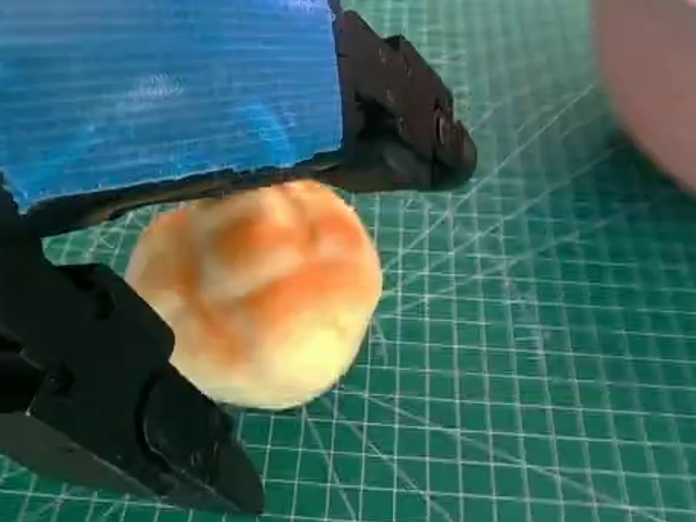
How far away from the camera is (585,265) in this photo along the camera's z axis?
0.220 metres

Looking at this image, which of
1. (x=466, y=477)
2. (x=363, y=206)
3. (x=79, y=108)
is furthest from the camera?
(x=363, y=206)

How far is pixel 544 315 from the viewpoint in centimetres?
20.7

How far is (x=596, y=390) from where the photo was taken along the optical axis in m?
0.192

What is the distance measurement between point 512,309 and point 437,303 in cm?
2.6

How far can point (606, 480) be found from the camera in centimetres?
17.5

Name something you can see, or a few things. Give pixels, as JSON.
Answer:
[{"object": "roll", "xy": [262, 288]}]

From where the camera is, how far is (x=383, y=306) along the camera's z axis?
0.208 meters

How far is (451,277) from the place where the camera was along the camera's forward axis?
0.216 meters

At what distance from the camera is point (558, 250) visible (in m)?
0.223

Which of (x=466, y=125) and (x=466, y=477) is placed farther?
(x=466, y=125)

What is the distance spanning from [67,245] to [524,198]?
0.580 feet

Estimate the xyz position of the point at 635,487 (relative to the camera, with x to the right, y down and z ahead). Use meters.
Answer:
(0.084, 0.066, 0.174)

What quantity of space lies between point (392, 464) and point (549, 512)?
0.046 meters

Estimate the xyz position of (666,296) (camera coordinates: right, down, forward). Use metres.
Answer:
(0.113, 0.012, 0.212)

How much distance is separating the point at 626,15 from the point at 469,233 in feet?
0.291

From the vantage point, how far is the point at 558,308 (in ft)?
0.686

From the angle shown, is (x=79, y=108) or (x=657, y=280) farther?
(x=657, y=280)
